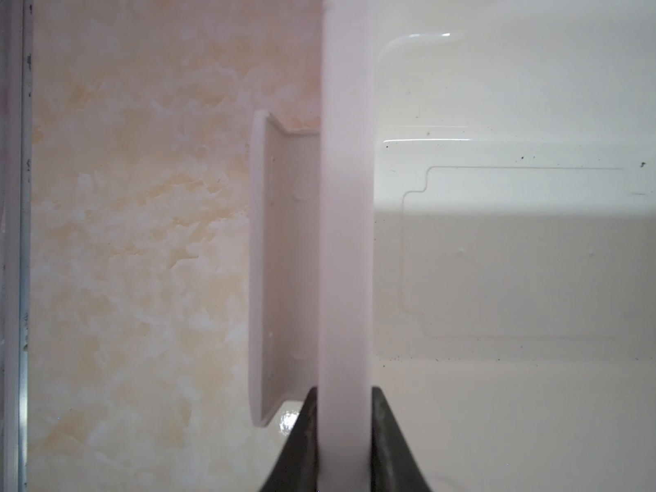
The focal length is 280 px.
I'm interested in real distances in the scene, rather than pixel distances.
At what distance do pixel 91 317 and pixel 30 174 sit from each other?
128 millimetres

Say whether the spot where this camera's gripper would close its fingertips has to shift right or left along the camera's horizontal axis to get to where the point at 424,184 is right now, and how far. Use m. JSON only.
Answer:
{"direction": "right", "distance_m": 0.078}

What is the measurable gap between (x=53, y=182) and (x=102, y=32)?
127mm

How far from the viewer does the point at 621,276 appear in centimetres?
23.1

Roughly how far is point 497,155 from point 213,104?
0.244m

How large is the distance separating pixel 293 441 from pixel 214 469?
0.798 feet

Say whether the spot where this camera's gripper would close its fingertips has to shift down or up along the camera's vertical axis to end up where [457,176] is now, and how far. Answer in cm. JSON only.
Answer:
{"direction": "up", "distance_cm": 10.6}

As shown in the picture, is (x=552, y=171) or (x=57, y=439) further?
(x=57, y=439)

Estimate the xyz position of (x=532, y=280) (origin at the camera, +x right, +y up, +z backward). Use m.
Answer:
(0.182, -0.029, -0.234)

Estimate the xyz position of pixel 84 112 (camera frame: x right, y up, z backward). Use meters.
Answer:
(-0.208, 0.107, -0.248)

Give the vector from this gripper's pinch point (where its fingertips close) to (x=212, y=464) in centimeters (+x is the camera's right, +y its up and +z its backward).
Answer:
(-10.5, -12.9, -15.5)

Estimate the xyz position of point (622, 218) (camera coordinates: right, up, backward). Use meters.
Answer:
(0.259, 0.022, -0.227)

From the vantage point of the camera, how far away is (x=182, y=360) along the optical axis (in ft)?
0.814

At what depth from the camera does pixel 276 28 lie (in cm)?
23.7

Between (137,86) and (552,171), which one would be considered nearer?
(552,171)

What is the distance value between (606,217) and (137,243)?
16.12 inches

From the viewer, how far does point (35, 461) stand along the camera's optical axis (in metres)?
0.258

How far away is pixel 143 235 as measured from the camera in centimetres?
24.7

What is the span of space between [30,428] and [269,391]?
0.932 ft

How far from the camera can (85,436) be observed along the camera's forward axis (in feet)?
0.836

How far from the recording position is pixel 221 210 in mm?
243

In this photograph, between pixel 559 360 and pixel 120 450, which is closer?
pixel 559 360

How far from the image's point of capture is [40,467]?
0.846ft

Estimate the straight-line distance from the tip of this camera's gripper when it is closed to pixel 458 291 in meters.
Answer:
0.180

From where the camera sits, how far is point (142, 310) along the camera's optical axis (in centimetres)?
24.9
